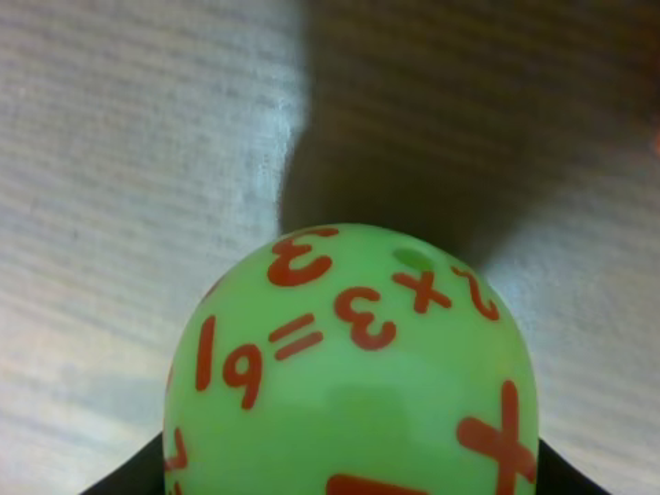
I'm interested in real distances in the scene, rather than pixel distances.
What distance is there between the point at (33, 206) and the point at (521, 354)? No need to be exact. about 122 millimetres
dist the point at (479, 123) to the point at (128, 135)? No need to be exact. about 75 millimetres
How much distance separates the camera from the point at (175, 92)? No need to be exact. about 92 millimetres
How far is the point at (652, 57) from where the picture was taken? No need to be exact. about 72 millimetres
